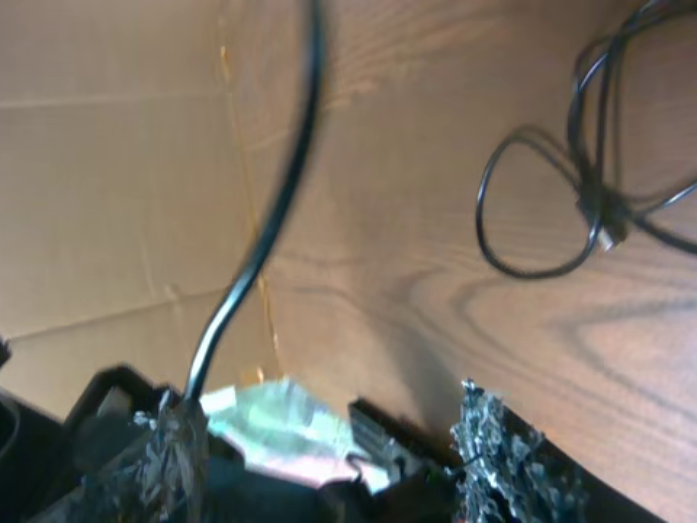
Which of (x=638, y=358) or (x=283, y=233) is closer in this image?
(x=638, y=358)

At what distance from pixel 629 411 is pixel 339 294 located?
15.66 inches

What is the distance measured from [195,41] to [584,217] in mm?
809

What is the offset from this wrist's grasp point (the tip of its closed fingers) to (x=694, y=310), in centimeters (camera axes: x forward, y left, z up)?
(16.3, -18.8, 0.9)

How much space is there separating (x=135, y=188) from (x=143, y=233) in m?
0.082

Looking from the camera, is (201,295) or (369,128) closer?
(369,128)

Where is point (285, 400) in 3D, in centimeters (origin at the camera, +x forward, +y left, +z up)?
(99.0, 13.4, -29.3)

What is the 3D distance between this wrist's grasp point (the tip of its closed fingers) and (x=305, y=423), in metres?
0.973

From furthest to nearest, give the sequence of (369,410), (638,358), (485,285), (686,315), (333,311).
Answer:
1. (333,311)
2. (369,410)
3. (485,285)
4. (638,358)
5. (686,315)

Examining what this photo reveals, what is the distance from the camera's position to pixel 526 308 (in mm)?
360

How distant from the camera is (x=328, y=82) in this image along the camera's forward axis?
55.3 cm

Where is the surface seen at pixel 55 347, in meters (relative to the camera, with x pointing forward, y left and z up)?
(0.787, 0.509, -0.150)

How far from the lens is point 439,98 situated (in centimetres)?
39.4

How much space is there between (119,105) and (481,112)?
0.700m

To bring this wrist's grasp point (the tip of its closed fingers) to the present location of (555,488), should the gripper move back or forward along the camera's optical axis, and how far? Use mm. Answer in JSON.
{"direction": "back", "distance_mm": 33}

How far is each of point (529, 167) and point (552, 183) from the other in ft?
0.070

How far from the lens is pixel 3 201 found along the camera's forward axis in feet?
2.430

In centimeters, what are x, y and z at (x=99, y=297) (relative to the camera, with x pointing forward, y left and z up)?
(81.5, 44.5, -6.3)

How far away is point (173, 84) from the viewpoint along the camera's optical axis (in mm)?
851

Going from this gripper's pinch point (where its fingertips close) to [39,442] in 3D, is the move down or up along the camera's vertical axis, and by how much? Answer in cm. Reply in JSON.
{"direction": "down", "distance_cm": 2.4}

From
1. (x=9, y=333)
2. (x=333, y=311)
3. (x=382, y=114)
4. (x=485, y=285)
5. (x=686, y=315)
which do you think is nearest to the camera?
(x=686, y=315)

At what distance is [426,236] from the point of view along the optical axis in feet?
1.474

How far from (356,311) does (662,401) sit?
37.1 cm

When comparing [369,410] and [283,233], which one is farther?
[283,233]

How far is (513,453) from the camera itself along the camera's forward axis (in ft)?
0.232

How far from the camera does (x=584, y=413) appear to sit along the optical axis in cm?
33.4

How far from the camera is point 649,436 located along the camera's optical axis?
0.967ft
